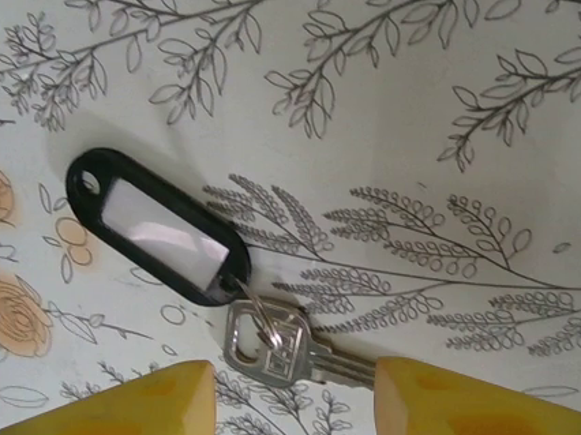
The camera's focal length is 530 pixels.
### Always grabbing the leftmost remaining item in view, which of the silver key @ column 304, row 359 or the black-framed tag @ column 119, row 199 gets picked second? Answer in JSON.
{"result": "the silver key"}

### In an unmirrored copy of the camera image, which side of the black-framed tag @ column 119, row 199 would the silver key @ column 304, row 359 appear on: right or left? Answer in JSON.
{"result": "right"}

